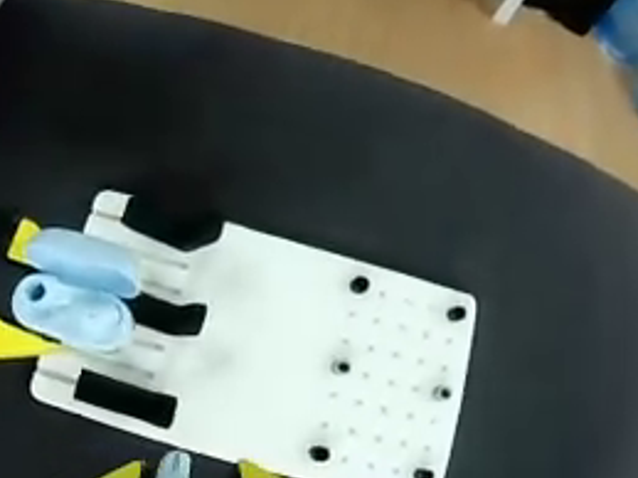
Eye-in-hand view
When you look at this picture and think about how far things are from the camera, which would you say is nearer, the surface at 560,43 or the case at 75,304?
The case at 75,304
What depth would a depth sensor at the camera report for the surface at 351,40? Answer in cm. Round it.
Approx. 144 centimeters
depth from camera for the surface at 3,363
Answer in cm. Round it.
Approx. 30 centimeters
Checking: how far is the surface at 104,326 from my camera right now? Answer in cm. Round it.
Approx. 18 centimeters
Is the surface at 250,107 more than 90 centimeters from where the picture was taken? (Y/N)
N
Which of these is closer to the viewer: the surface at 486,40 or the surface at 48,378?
The surface at 48,378
